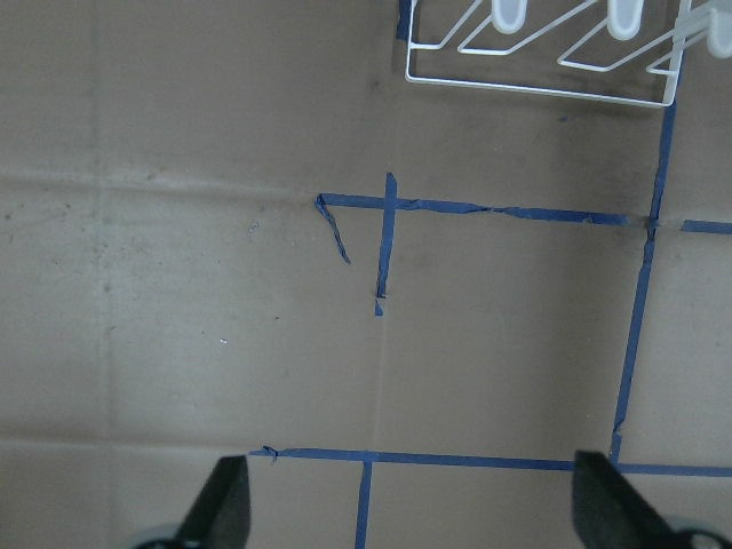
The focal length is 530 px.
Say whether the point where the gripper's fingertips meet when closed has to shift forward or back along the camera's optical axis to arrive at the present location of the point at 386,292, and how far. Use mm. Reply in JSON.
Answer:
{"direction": "forward", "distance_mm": 318}

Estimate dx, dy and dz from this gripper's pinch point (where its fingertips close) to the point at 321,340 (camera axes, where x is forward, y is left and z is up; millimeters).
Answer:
(324, 54, -2)

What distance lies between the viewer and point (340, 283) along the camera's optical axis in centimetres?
47.6

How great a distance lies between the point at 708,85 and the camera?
45.6 centimetres

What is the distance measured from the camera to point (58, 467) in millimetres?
498

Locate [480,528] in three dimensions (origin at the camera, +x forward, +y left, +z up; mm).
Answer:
(523, -111, -250)

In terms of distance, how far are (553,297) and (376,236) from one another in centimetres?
17.0

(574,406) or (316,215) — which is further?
(574,406)

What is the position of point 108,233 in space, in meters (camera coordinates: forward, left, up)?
(0.461, 0.226, 0.035)

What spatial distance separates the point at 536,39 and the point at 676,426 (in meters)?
0.383

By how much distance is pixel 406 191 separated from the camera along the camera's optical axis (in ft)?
1.520

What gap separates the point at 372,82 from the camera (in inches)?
17.57

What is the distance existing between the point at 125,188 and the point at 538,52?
1.207ft

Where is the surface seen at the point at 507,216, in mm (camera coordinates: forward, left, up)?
(470, -123, 51)

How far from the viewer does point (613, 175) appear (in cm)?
46.7

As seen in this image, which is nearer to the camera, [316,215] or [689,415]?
[316,215]

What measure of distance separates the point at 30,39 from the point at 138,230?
0.573 feet

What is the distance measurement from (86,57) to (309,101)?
0.185 m

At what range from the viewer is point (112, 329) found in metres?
0.477

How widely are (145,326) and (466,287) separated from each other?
11.40 inches

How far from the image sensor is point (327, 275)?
1.555ft

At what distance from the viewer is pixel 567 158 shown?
0.463m

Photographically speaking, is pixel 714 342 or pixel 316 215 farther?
pixel 714 342

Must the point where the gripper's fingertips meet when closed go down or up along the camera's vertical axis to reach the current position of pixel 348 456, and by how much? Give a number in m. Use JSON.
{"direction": "down", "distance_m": 0.115}

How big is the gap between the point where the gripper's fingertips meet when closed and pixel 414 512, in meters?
0.399
